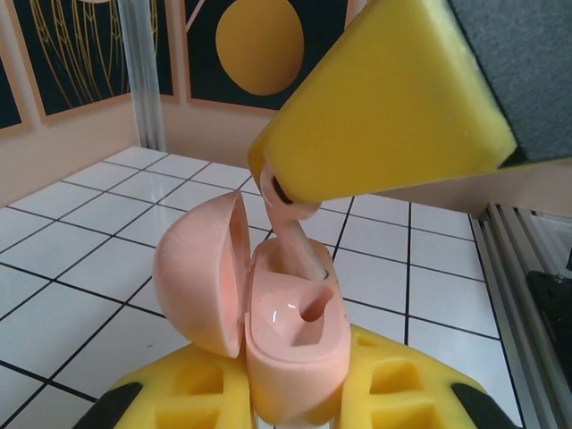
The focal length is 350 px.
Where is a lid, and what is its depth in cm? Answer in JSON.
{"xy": [203, 252], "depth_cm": 6.4}
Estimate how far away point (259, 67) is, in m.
0.680
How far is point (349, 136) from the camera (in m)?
0.061
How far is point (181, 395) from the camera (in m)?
0.066
